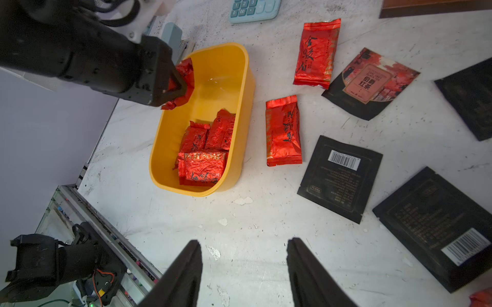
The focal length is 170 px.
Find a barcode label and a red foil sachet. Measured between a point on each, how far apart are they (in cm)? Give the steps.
Barcode label: pixel (339, 158), depth ≈ 23.6 cm
Red foil sachet: pixel (284, 152), depth ≈ 26.3 cm
Offset in the image plane ≈ 6.9 cm
Depth offset = 26.3 − 23.6 = 2.7 cm
Straight-line distance = √(offset in the image plane² + depth offset²) = √(6.9² + 2.7²) = 7.4 cm
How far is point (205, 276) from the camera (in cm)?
27.4
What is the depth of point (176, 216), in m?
0.329
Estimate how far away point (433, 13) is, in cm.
23.7
